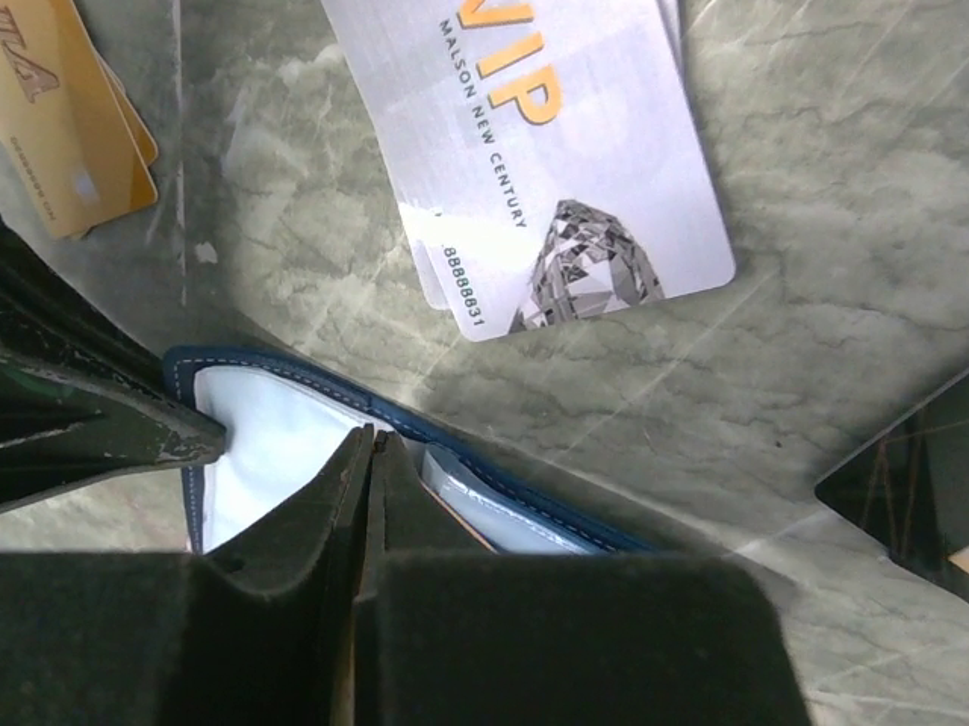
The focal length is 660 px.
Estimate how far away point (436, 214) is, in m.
0.131
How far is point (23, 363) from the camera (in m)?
0.139
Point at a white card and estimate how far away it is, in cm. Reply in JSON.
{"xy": [426, 268], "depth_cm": 13.8}
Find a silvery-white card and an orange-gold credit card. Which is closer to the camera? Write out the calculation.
Silvery-white card: pixel (523, 94), depth: about 11.3 cm
Orange-gold credit card: pixel (11, 46), depth: about 17.3 cm
Comparison: 11.3 < 17.3
Answer: silvery-white card
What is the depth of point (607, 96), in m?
0.107
